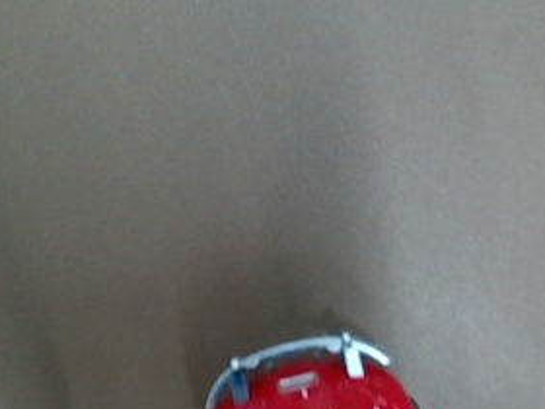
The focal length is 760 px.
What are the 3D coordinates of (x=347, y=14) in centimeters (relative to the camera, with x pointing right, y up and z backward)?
(1.7, 4.2, -17.5)

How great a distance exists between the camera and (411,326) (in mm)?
166

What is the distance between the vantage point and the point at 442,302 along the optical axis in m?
0.167

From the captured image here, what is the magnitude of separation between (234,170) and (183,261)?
0.023 meters

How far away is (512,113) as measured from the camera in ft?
0.566

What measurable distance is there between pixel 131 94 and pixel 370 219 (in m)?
0.059

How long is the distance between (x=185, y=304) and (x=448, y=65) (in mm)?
80

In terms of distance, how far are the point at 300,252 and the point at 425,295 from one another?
30mm

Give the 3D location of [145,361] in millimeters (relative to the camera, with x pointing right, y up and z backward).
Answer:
(-28, -34, -166)

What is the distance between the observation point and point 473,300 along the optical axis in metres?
0.167

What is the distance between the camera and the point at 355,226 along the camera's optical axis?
0.169 metres

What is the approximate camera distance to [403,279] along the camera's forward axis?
0.168 m

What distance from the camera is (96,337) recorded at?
0.166m

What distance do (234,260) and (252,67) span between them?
4.3 cm

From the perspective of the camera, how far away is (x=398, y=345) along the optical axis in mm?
166

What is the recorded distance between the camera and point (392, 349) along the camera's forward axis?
0.165 metres

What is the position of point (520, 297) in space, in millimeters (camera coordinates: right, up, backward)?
(57, -21, -167)
